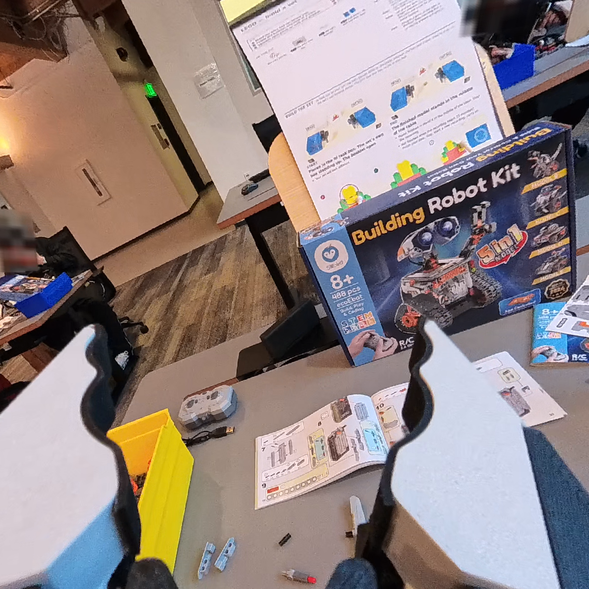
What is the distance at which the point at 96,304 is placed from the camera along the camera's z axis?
2800mm

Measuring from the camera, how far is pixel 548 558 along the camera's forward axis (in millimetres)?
59

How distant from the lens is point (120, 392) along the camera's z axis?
256.5cm

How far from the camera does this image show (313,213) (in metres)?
0.647

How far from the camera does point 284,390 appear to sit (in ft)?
2.165

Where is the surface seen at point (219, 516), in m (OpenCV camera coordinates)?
(-0.099, 0.292, 0.478)

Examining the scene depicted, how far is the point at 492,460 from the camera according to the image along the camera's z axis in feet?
0.253

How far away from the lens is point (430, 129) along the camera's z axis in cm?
64.3

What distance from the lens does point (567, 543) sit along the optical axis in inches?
2.44

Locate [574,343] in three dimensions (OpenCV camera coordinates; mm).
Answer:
(335, 65, 511)

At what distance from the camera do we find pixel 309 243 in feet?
1.779

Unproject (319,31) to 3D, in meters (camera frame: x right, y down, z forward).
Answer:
(0.029, -0.377, 0.658)
